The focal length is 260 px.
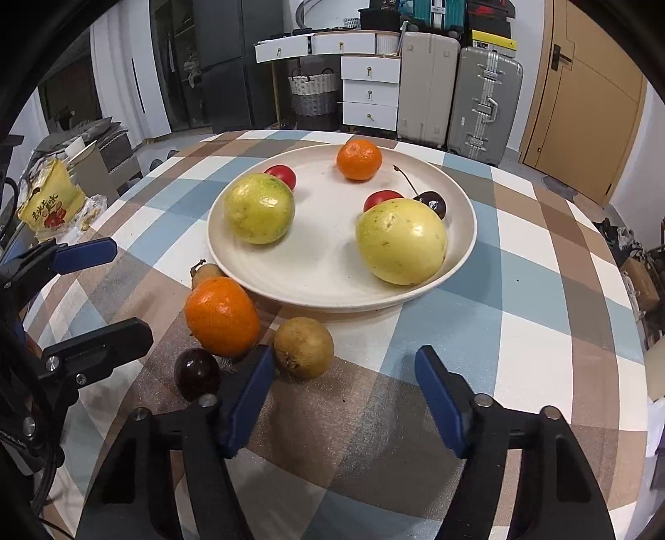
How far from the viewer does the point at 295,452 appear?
9.9cm

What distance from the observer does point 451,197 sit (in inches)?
7.40

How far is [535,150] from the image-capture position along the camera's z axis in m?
1.27

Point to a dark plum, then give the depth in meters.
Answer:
(196, 374), 0.099 meters

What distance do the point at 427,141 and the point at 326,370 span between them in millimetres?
1529

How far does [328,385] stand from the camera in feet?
0.40

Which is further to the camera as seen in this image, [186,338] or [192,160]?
[192,160]

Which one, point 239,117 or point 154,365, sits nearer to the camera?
point 154,365

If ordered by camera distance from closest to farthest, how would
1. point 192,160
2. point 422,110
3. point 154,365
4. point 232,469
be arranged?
point 232,469, point 154,365, point 192,160, point 422,110

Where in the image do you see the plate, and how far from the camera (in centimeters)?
[453, 266], 13.2 centimeters

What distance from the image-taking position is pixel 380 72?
1020mm

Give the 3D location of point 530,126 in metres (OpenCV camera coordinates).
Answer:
(1.309, -1.138, 1.160)

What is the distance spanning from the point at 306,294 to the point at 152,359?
0.365 ft

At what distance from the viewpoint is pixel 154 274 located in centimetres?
16.7

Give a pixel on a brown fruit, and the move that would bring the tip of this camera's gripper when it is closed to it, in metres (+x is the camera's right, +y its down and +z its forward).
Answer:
[304, 347], offset (-0.018, -0.011, -0.022)

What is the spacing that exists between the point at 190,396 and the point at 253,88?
2.01 m

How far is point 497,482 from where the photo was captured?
39 mm

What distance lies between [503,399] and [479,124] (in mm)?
1442

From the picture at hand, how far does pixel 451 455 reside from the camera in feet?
0.31

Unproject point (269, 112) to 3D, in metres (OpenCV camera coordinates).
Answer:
(-0.579, -1.348, 1.553)

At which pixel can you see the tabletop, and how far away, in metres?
(540,291), 0.153 metres
